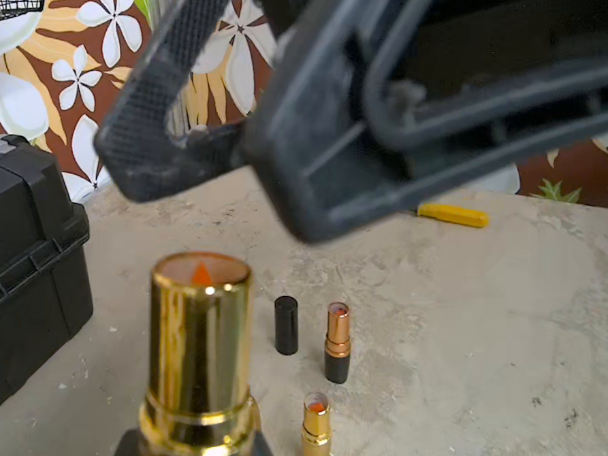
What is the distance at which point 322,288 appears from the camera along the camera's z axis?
0.500m

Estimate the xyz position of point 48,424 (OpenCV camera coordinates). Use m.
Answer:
(-0.208, 0.150, 0.344)

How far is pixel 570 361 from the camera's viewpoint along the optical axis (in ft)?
1.423

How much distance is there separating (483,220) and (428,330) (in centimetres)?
19.2

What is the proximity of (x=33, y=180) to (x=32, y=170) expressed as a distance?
0.033 ft

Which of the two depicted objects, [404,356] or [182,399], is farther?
[404,356]

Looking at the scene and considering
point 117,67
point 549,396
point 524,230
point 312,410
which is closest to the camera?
point 312,410

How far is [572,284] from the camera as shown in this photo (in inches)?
20.21

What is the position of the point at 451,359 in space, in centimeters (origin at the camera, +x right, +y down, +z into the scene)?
(11.4, 10.1, 42.8)

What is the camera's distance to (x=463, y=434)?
1.218ft

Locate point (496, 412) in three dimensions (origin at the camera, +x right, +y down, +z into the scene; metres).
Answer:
(0.133, 0.125, 0.389)

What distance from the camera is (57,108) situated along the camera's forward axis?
61.8 centimetres

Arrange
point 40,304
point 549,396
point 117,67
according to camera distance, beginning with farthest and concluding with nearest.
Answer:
point 117,67 > point 549,396 > point 40,304

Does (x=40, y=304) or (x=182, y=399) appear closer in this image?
(x=182, y=399)

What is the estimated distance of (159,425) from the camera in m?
0.072

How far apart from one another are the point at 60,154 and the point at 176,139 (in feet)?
2.178

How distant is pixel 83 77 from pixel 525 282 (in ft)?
2.074

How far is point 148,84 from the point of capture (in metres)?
0.080

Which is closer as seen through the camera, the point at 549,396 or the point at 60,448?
the point at 60,448

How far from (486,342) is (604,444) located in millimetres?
97

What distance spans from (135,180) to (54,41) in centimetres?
65.7

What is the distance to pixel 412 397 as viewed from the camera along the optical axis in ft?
1.295

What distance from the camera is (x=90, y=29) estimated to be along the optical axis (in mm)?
648
